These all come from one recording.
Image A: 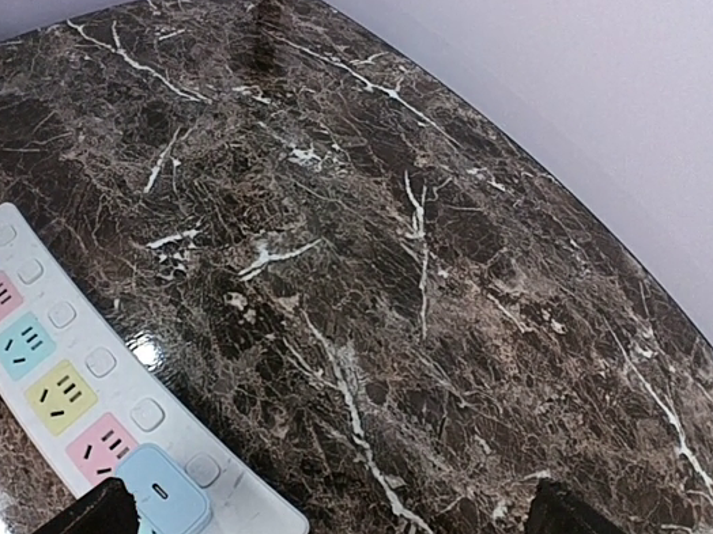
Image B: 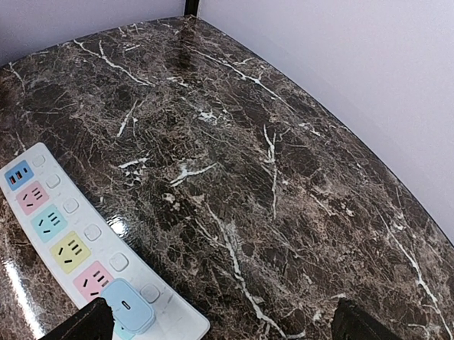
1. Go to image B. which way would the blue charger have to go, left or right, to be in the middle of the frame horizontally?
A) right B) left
A
